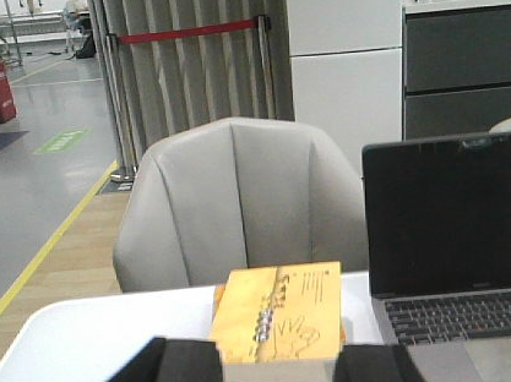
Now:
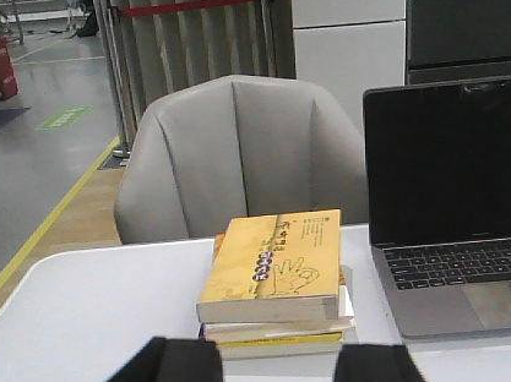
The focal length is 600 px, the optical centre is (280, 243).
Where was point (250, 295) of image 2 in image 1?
[251, 358]
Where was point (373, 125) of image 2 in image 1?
[372, 178]
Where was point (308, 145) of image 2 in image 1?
[307, 189]
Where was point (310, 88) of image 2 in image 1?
[309, 131]
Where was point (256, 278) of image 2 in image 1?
[257, 339]
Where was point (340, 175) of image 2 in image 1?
[339, 220]
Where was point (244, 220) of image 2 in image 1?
[243, 273]
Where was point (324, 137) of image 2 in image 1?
[323, 179]
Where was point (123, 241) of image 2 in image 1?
[122, 289]
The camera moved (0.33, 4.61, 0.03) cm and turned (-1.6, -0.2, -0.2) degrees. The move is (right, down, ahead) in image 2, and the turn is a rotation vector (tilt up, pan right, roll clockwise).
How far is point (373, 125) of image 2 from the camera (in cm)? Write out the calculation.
Match in image 1: (372, 178)
Lens distortion: small
With the camera's turn undone = (372, 178) rotated by (1.6, 0.2, 0.2) degrees = (375, 161)
Shift in y = 161 − 125 = 36 px
Pixels from centre = 161 − 243 = -82 px
Depth = (focal length × move down − pixels from centre × move ahead) / shift = (600 × 4.61 − (-82) × 0.03) / 36 = (2766 − (-2.46)) / 36 = 2768.46 / 36 = 76.9 cm
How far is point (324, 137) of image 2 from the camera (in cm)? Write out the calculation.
Match in image 1: (323, 179)
Lens distortion: small
With the camera's turn undone = (323, 179) rotated by (1.6, 0.2, 0.2) degrees = (326, 162)
Shift in y = 162 − 137 = 25 px
Pixels from centre = 162 − 243 = -81 px
Depth = (focal length × move down − pixels from centre × move ahead) / shift = (600 × 4.61 − (-81) × 0.03) / 25 = (2766 − (-2.43)) / 25 = 2768.43 / 25 = 110.7 cm
